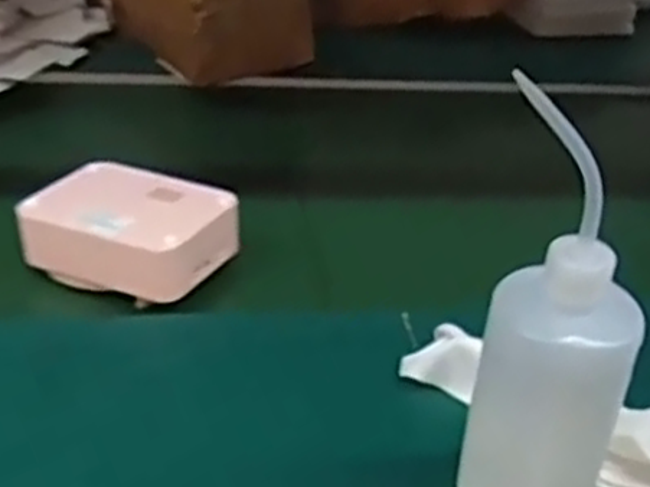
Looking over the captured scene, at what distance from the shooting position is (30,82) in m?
0.961

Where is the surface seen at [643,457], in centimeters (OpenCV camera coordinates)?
(18.5, 12.4, 56.5)

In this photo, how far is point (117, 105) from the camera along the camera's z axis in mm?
1081

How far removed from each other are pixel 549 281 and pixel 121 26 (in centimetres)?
70.9

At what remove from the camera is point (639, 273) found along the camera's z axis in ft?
2.675

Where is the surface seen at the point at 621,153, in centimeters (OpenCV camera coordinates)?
(36.0, -11.0, 120.5)

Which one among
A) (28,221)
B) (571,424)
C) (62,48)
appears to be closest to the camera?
(571,424)

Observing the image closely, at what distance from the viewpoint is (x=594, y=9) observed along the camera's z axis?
1.177 m

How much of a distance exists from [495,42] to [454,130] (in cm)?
21.8

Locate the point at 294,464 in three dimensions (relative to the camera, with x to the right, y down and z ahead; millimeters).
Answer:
(-17, 127, 574)

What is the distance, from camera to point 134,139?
1098 mm

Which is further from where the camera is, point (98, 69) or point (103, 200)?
point (98, 69)

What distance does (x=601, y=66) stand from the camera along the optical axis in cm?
127.4

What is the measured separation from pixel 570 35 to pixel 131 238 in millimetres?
697

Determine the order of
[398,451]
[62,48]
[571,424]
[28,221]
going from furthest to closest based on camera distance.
1. [62,48]
2. [28,221]
3. [398,451]
4. [571,424]

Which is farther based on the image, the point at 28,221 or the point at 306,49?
the point at 306,49

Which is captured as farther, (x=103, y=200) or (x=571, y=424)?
(x=103, y=200)

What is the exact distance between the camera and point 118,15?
1067 millimetres

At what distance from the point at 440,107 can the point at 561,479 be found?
1.844 ft

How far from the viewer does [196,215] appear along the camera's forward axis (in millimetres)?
712

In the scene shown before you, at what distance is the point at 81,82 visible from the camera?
3.242ft

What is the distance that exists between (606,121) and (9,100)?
25.76 inches

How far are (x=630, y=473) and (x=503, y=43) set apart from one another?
717 mm
